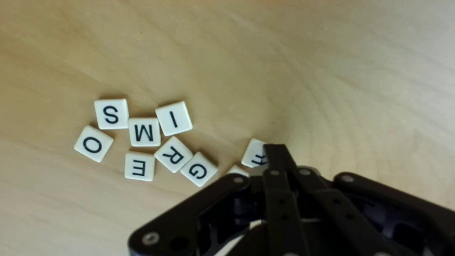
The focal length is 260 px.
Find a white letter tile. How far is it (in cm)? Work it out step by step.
Pixel: (253, 156)
Edge pixels: (251, 167), (262, 141)
Span in the image = sqrt((262 - 251)^2 + (167 - 141)^2) = 28 px
Actual span ≈ 1.9 cm
Distance = focal length * actual span / span in the image = 260 * 1.9 / 28 = 17.6 cm
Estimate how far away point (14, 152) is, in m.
0.171
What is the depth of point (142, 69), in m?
0.157
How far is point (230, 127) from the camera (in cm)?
17.0
